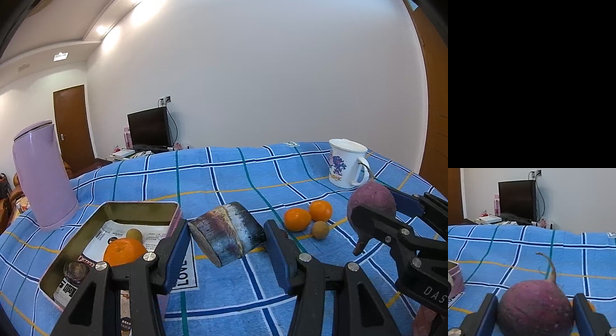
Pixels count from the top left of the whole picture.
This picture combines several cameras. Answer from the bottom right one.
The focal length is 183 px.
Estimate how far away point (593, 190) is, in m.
1.40
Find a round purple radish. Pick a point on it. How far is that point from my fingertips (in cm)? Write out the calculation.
Where the fingertips would meet: pixel (535, 302), depth: about 12.9 cm
Round purple radish: pixel (536, 315), depth: about 9.5 cm
Forward = object depth - fingertip depth = 9.5 - 12.9 = -3.4 cm
Right of the fingertips: about 0.0 cm
Down from the fingertips: about -0.2 cm
Straight-line distance = sqrt(forward^2 + right^2 + down^2) = sqrt((-3.4)^2 + 0.0^2 + (-0.2)^2) = 3.4 cm
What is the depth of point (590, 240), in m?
0.40
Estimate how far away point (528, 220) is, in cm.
195.9
